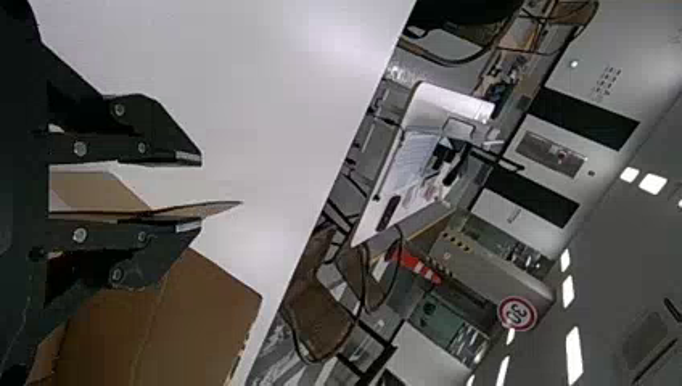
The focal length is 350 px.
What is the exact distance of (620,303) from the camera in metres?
4.283

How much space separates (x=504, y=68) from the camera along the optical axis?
4375 millimetres

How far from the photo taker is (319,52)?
411 mm

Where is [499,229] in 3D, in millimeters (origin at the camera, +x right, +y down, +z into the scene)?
(4411, 1049, 9688)

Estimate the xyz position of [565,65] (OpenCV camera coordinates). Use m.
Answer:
(5.448, -3.086, 8.391)

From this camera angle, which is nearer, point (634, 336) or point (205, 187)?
point (205, 187)

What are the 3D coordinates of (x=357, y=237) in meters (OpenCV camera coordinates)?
(0.059, 0.162, 1.241)

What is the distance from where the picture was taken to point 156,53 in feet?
0.884

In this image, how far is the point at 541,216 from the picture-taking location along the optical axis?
9103 mm

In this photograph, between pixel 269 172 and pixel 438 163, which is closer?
pixel 269 172

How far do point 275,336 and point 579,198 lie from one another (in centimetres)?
854.2

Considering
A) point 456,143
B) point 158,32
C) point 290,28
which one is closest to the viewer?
point 158,32

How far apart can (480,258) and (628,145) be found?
433.1 centimetres

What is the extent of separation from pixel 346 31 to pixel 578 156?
9957 mm

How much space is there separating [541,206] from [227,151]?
10.225 meters

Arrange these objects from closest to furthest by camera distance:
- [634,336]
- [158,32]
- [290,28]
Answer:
1. [158,32]
2. [290,28]
3. [634,336]

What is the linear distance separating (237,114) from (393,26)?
0.929 ft

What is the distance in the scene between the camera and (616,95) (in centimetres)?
791.7

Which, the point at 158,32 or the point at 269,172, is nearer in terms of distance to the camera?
the point at 158,32

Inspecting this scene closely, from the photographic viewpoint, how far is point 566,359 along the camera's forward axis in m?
4.755

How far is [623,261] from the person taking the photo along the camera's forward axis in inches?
195.72

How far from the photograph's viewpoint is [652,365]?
3030mm

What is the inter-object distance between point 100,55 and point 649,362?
172.90 inches
